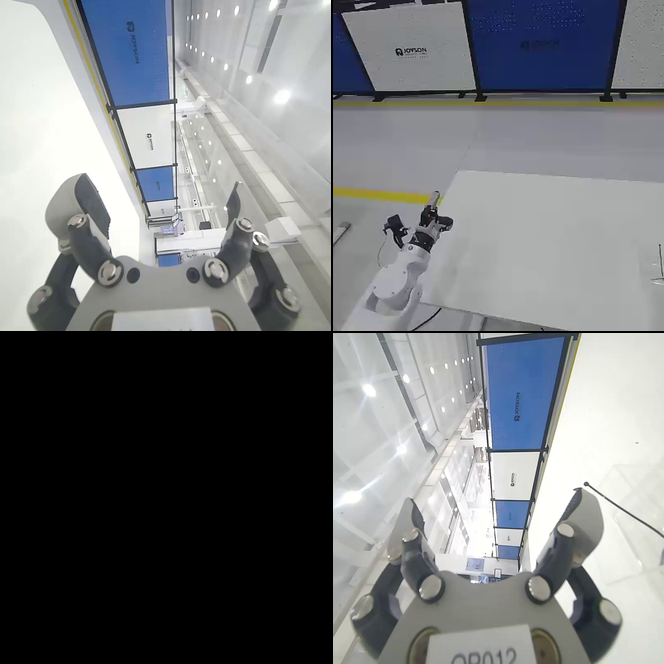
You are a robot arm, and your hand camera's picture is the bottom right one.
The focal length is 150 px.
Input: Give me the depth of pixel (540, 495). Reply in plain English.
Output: Pixel (540, 495) sits about 2.0 feet away.
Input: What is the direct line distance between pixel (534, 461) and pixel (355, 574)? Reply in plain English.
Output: The distance is about 15.8 feet.
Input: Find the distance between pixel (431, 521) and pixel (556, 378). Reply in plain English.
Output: About 17.5 feet, straight-line.
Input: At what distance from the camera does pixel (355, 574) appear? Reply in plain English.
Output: Looks like 10.4 feet.
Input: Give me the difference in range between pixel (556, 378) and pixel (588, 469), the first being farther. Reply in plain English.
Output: Close to 5.0 feet.
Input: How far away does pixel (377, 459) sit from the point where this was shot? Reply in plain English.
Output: Its depth is about 10.5 feet.
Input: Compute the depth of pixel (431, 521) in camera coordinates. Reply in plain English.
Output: The camera is 17.3 feet from pixel (431, 521).
